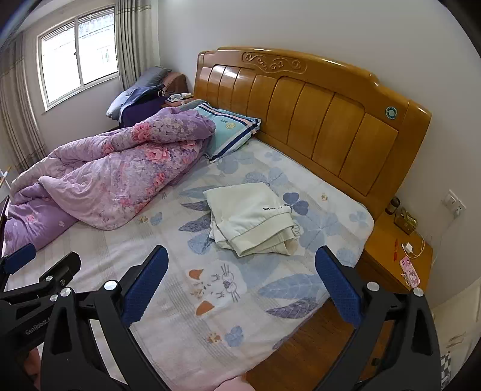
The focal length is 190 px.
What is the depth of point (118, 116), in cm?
174.2
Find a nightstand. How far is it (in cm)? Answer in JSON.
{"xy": [378, 265], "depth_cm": 61.2}
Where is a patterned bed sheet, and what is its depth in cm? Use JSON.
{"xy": [221, 311], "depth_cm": 49.0}
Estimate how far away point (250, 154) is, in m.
1.045
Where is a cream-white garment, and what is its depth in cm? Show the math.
Pixel: (249, 222)
Edges: (210, 226), (291, 216)
Span in the image = √((291 - 210)² + (226 - 216)²) = 82 px
Real span ≈ 30.5 cm
Depth = focal length · real span / span in the image = 190 · 30.5 / 82 = 70.7 cm
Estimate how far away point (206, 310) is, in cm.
49.0
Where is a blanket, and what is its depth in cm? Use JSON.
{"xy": [99, 181], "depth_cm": 70.7}
